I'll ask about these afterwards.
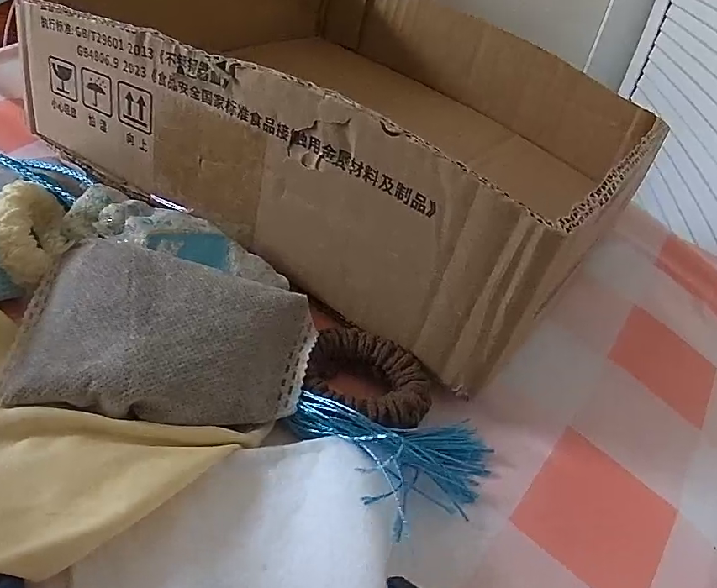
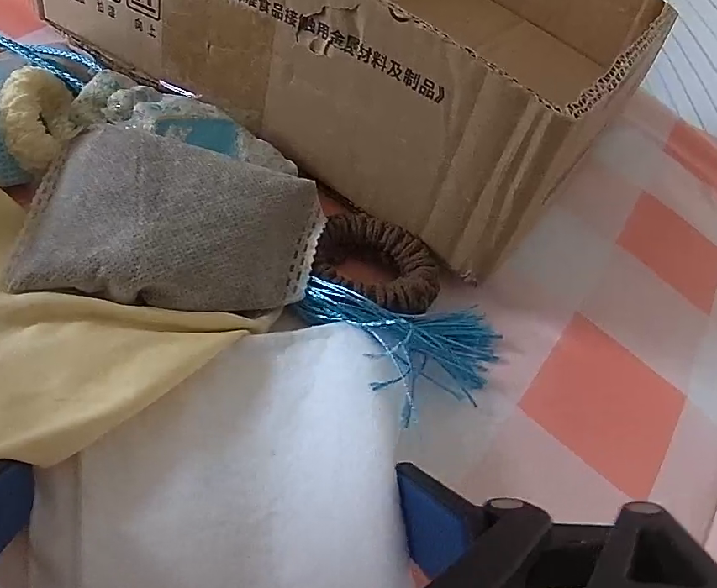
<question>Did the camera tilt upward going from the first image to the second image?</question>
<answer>No</answer>
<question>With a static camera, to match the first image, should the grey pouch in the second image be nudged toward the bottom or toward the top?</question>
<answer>Toward the bottom</answer>
